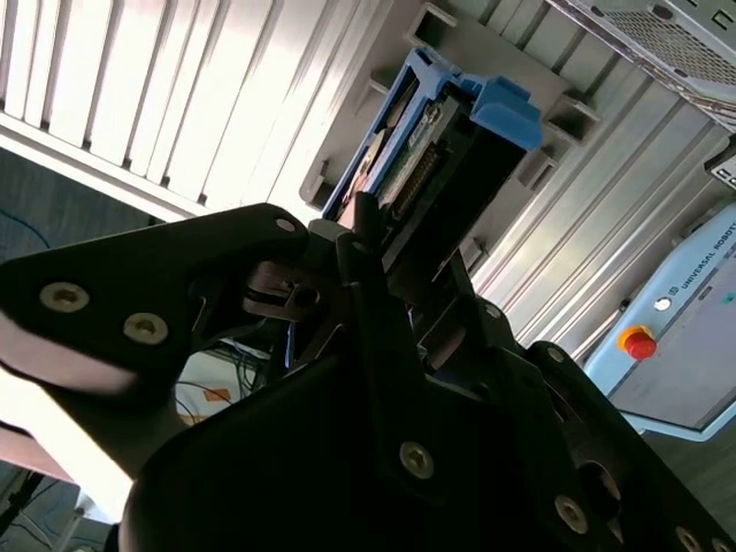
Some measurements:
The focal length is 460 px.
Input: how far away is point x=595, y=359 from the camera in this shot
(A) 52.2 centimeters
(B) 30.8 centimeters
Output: (A)
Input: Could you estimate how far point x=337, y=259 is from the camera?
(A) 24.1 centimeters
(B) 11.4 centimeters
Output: (B)
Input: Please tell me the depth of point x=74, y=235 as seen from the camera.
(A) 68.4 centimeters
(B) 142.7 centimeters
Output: (B)
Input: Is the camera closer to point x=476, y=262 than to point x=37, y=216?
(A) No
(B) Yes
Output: (B)
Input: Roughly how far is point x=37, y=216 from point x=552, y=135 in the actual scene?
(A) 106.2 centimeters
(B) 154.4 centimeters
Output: (B)
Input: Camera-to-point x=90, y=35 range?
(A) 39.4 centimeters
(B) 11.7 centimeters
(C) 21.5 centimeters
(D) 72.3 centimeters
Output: (A)
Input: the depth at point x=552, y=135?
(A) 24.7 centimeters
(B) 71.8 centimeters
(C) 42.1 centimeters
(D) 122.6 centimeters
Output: (C)
